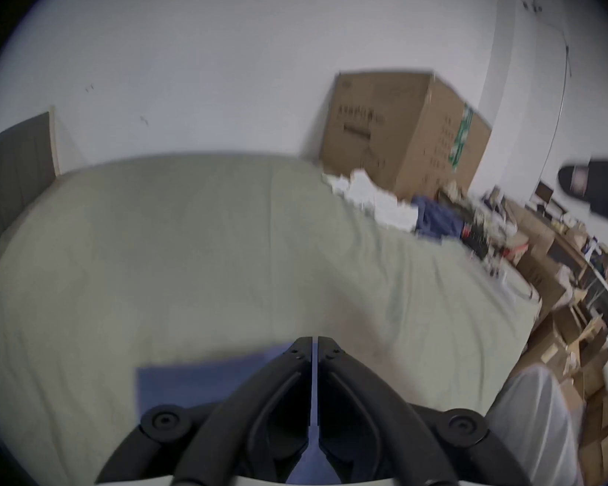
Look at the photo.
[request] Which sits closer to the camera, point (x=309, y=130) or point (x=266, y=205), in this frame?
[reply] point (x=266, y=205)
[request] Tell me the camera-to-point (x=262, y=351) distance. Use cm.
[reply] 22.7 cm
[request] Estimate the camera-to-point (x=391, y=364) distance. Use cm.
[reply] 23.5 cm
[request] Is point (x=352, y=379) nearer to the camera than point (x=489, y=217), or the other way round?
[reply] point (x=352, y=379)
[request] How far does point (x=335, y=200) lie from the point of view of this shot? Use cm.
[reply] 63.7 cm
